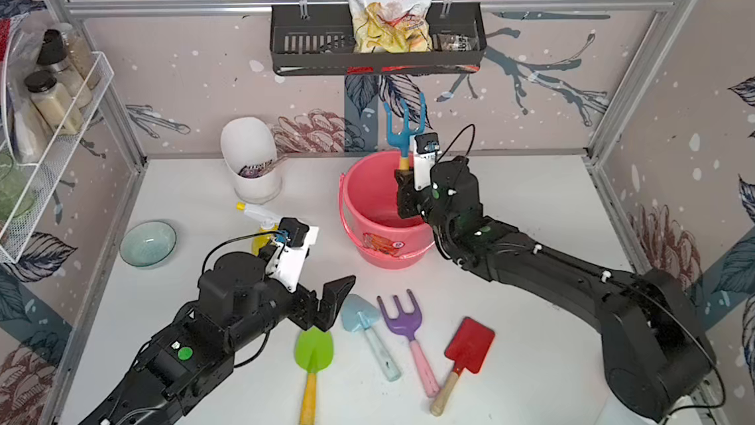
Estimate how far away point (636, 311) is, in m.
0.480
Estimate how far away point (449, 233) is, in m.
0.698
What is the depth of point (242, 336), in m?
0.577
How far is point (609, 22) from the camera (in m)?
1.028
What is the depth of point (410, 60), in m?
0.905
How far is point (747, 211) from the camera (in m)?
0.819
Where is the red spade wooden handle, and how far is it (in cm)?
(469, 341), 91.3 cm
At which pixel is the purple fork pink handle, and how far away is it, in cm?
(408, 323), 93.3 cm
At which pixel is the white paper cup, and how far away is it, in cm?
(246, 141), 108.1 cm
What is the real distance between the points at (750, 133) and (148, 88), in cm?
119.3
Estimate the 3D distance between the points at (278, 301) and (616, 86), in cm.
97.4
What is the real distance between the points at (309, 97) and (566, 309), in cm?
79.0
